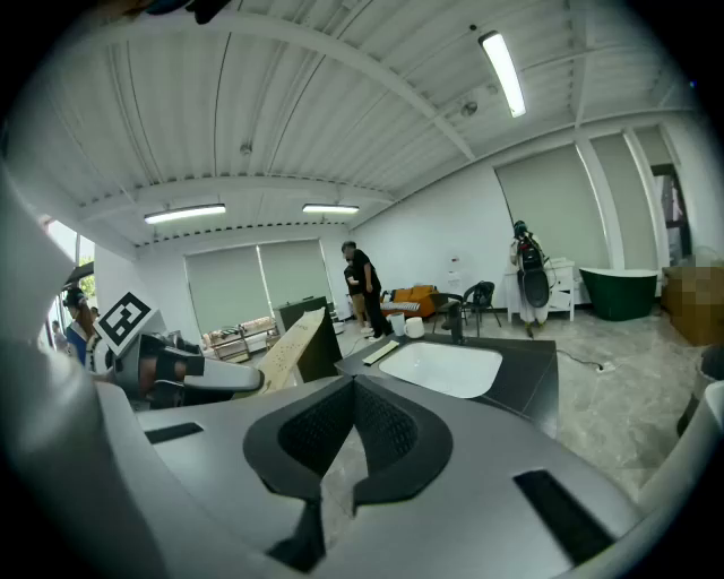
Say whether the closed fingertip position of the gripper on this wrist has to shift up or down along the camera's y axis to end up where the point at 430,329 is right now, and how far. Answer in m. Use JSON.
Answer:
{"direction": "down", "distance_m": 0.622}

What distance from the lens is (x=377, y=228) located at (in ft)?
13.68

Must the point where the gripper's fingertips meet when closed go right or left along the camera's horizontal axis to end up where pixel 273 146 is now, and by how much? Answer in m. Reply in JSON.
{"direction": "left", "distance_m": 0.973}

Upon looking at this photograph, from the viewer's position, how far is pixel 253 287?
3764mm

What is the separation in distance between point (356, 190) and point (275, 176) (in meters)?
1.46

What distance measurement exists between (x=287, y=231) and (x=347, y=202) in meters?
1.70

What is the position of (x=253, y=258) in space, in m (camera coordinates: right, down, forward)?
(-2.580, -0.762, 3.753)

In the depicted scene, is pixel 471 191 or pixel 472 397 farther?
pixel 471 191

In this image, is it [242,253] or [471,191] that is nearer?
[471,191]

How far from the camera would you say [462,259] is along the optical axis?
279.5cm

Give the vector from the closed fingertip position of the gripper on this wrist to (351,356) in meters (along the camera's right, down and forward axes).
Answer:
(-0.036, 0.284, 0.717)

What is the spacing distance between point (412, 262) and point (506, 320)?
213.3 centimetres

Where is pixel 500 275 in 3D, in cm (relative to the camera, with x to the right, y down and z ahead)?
(231.7, -23.5, 234.9)

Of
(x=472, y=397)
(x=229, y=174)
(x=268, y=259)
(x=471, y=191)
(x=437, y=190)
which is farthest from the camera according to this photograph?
(x=268, y=259)

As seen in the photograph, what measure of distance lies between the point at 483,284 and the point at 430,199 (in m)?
1.93

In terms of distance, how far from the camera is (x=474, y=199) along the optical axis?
2387 mm

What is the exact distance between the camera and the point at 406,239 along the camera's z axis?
11.799ft

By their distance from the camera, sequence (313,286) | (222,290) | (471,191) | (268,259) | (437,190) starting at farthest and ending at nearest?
(313,286) → (268,259) → (222,290) → (437,190) → (471,191)

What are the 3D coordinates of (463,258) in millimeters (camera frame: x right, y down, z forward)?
(1858, -561, 2776)

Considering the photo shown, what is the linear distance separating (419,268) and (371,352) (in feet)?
10.04

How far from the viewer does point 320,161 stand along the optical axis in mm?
2020

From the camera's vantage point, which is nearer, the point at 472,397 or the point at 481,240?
the point at 472,397

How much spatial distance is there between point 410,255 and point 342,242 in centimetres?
214.3

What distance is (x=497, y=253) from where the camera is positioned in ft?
7.63

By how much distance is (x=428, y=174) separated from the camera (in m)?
2.71

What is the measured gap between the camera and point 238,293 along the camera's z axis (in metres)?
3.55

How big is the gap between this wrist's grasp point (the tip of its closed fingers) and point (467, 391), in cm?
50.3
